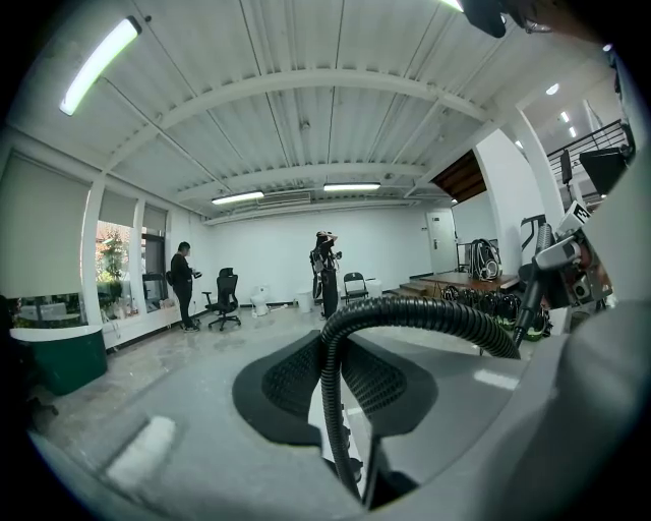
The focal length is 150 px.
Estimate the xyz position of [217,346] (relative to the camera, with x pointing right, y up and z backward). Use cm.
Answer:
(-162.8, -135.8, -180.4)

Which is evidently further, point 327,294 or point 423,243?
point 423,243

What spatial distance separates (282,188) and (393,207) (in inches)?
122.73

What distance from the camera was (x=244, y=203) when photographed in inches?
138.29

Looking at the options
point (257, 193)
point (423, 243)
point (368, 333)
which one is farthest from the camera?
point (423, 243)

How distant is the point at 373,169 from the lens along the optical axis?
2599 mm

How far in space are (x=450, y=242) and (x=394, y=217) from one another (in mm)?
2270

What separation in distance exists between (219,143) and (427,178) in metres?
3.87

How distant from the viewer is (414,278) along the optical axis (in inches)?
163.36

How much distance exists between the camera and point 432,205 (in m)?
4.29

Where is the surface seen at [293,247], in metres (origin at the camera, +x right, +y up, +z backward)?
(-0.856, 0.213, -3.941)

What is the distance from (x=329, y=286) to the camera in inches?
106.73

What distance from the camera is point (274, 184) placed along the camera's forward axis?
120.75 inches

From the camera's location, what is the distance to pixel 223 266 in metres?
3.78

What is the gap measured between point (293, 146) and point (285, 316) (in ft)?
10.47

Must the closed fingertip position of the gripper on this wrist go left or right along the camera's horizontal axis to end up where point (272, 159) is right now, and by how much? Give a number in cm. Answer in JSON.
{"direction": "left", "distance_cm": 91.1}

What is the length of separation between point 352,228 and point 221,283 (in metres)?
3.32

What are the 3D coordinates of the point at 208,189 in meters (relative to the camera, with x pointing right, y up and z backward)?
(-2.318, 1.300, -2.427)

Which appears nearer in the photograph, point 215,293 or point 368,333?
point 368,333

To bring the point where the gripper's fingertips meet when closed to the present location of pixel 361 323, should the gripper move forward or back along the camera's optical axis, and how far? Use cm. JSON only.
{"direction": "back", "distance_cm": 2.1}

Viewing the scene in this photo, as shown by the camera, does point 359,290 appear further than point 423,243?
No

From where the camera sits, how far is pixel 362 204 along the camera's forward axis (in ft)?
12.42

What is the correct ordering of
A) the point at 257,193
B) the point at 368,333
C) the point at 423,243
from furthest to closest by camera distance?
the point at 423,243 → the point at 257,193 → the point at 368,333

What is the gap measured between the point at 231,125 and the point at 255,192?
1.40 m

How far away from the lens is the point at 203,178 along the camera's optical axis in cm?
226.8

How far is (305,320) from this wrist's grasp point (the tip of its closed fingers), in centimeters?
302.5

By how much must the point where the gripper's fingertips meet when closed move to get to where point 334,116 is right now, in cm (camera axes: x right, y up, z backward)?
(9.2, 180.0, -141.0)
